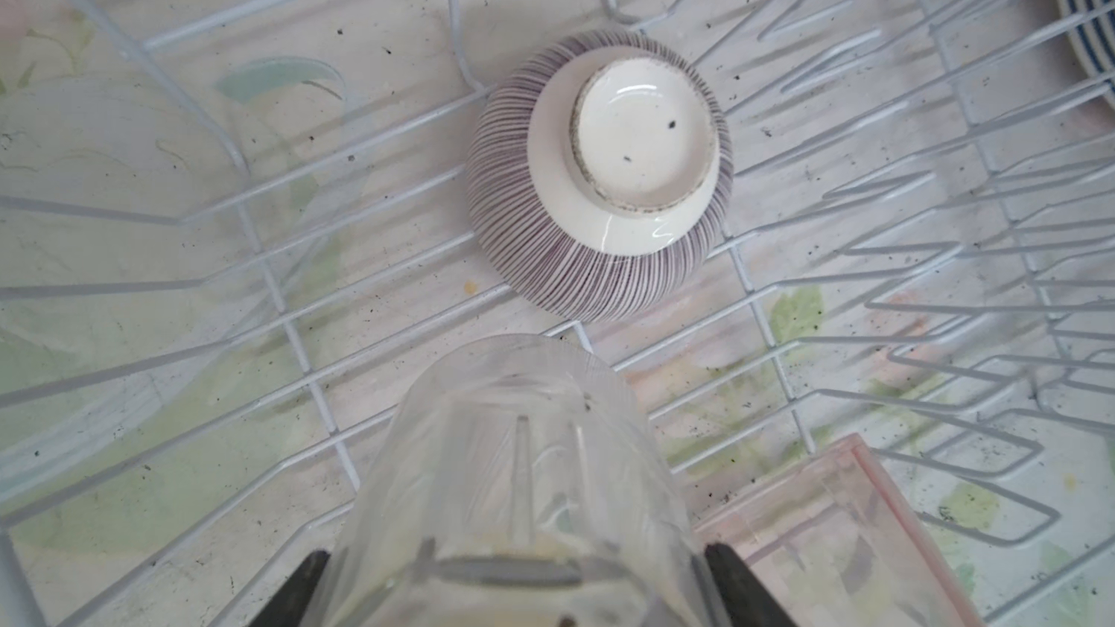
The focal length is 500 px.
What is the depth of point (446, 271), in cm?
23.7
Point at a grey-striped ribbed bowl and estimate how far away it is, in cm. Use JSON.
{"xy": [588, 285], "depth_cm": 18.5}
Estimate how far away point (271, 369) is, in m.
0.225
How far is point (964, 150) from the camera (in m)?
0.277
